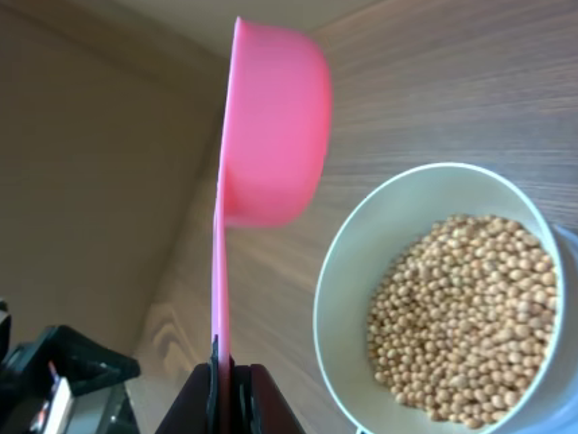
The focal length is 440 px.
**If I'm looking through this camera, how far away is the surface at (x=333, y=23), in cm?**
67.7 cm

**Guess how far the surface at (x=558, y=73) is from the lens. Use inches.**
14.0 in

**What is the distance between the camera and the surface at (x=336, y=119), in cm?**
58.6 cm

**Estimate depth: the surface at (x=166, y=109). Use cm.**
94.1 cm

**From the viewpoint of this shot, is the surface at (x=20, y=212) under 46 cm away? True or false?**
false

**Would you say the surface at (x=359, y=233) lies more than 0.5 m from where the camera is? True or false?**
false

